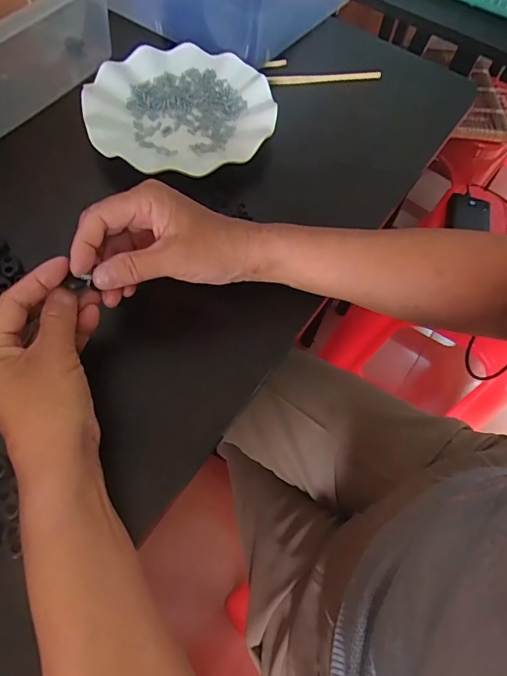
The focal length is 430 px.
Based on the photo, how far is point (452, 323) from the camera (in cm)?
35.1

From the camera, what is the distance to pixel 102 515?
240 millimetres

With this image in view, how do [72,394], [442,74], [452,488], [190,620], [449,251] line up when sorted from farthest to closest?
[190,620] → [442,74] → [452,488] → [449,251] → [72,394]

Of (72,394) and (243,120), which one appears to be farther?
(243,120)

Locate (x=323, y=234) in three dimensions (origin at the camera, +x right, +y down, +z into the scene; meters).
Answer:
(0.053, -0.078, 0.326)

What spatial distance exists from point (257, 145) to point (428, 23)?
38.4 cm

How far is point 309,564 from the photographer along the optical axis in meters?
0.411

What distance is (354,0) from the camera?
1.998 feet

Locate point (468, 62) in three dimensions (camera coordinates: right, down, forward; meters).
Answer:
(0.300, -0.385, 0.608)

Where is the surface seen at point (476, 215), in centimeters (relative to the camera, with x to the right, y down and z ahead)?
(40.6, -22.3, 79.2)

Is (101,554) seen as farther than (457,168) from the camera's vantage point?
No

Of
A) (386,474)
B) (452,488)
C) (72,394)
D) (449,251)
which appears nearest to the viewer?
(72,394)

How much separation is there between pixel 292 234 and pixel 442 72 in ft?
1.217

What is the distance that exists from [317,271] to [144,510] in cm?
24.0

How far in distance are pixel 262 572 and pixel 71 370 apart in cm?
29.7

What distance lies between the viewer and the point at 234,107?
45.6 cm

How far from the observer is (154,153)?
41.9 cm

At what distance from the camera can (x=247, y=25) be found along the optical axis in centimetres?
45.3

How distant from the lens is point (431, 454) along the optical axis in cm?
42.6

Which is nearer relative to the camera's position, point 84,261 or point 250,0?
point 84,261

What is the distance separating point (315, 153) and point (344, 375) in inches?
11.62

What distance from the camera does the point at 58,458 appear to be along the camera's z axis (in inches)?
9.19

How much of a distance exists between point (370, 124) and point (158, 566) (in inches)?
37.69
